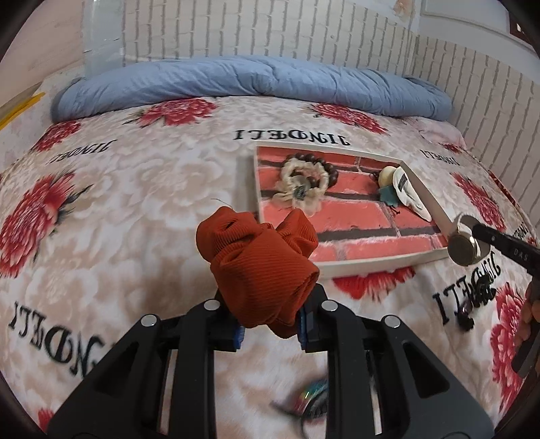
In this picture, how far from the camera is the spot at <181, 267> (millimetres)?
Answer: Around 197 millimetres.
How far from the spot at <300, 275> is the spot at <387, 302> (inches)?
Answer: Around 7.4 inches.
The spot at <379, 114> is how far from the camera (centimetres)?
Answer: Around 76.4 centimetres.
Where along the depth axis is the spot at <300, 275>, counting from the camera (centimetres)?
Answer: Around 7.1 centimetres.
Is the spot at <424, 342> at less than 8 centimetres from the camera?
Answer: No.
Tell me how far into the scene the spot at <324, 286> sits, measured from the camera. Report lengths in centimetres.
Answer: Around 20.4 centimetres.
